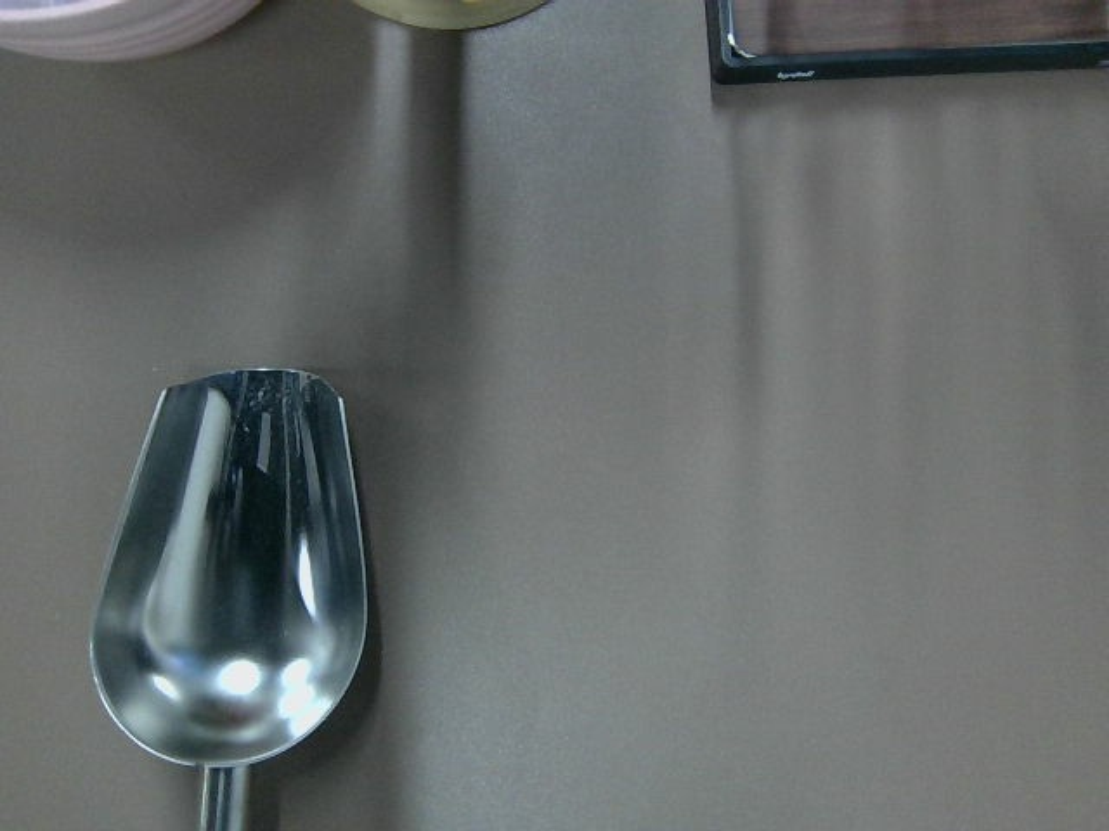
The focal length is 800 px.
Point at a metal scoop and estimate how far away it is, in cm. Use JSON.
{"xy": [229, 627], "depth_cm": 29.5}
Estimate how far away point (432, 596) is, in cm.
33.1
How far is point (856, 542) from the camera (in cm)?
34.1
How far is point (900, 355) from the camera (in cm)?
34.5
